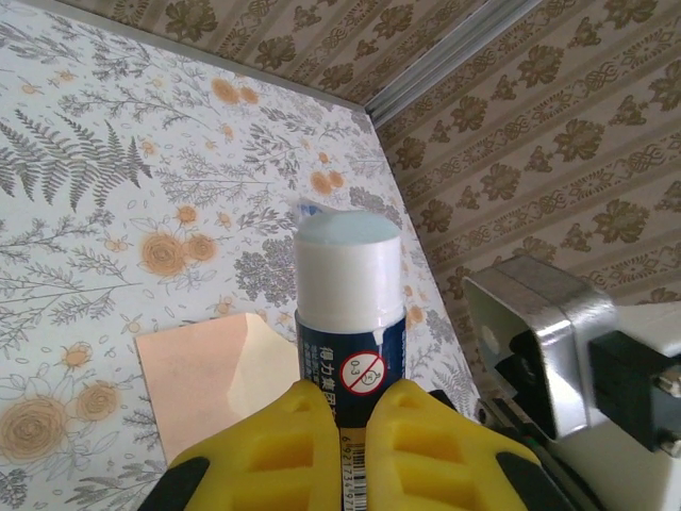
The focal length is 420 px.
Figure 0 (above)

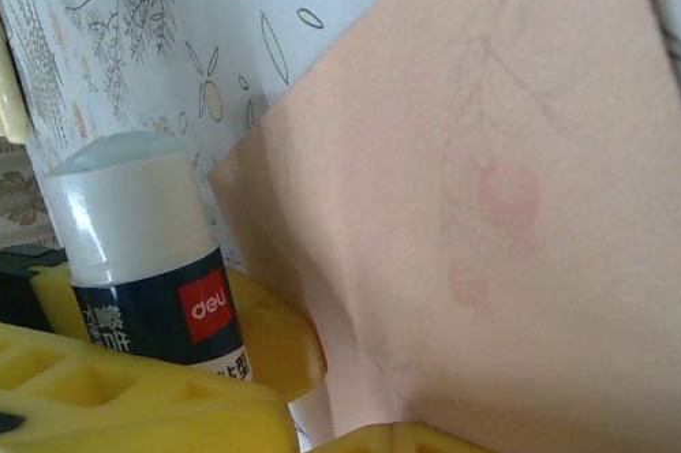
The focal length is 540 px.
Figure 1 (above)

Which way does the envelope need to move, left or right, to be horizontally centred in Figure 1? left
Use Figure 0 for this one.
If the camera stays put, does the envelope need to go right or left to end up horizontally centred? right
